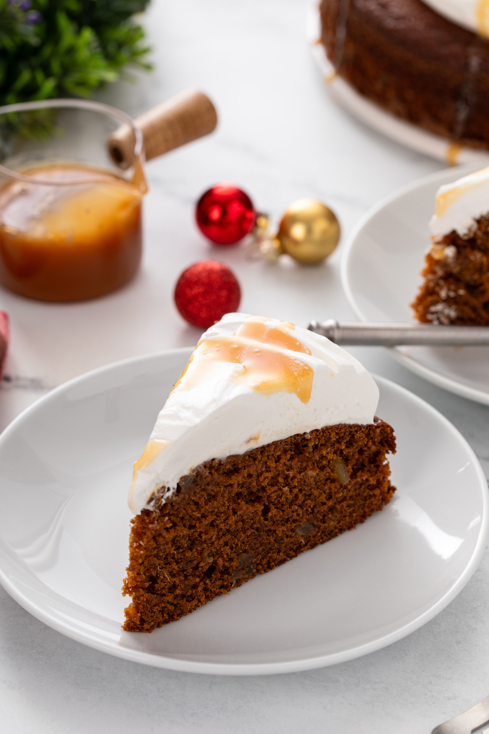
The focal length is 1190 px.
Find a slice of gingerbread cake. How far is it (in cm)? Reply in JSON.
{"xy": [251, 465], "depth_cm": 41.4}
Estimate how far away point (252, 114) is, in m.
0.712
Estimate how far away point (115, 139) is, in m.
0.559
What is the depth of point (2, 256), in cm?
54.0
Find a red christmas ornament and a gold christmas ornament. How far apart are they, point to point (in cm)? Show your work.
Red christmas ornament: pixel (207, 293), depth ≈ 52.4 cm
Gold christmas ornament: pixel (300, 233), depth ≈ 57.1 cm
Difference in the image plane ≈ 5.4 cm
Depth difference = 57.1 - 52.4 = 4.7 cm
Straight-line distance = √(difference in the image plane² + depth difference²) = √(5.4² + 4.7²) = 7.2 cm
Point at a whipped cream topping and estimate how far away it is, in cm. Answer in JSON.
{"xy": [250, 397], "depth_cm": 40.0}
